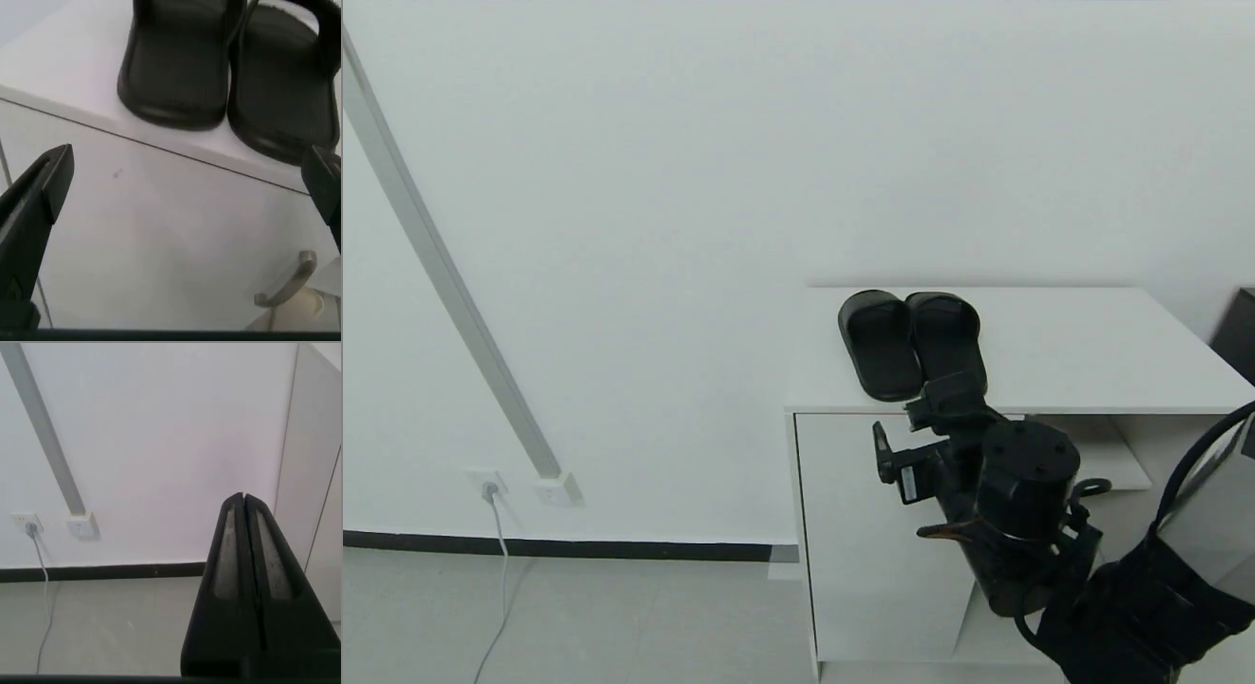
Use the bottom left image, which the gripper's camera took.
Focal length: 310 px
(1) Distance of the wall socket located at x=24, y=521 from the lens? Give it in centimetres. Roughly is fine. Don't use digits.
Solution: eighty-three centimetres
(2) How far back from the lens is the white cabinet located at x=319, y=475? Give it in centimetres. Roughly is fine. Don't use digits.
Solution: forty-five centimetres
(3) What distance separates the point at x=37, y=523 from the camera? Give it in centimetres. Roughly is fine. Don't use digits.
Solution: eighty-four centimetres
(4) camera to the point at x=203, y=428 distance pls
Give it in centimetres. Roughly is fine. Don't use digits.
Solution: sixty-five centimetres
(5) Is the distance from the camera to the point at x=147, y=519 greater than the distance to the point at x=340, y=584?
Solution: yes
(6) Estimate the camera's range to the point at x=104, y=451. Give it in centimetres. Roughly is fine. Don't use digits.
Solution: sixty-nine centimetres
